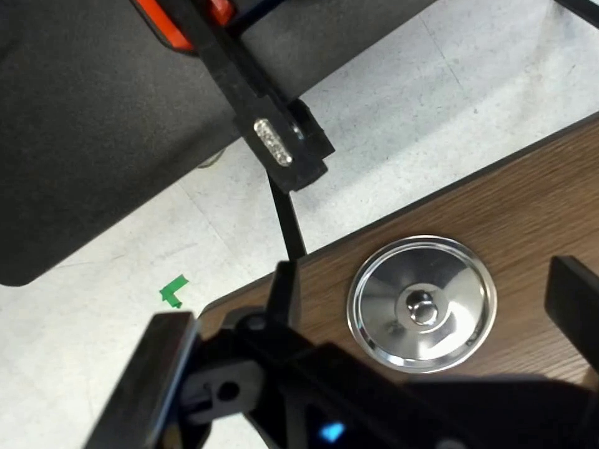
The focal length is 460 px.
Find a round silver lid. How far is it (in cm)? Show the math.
Position in the image: (421, 297)
Edges: (347, 304), (496, 304)
Size in the image = 496 - 347 = 149 px
True size ≈ 9.5 cm
Distance from the camera = focal length * true size / size in the image = 460 * 9.5 / 149 = 29.3 cm
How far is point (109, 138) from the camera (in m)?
0.241
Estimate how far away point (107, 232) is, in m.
0.991
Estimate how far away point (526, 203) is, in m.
0.284
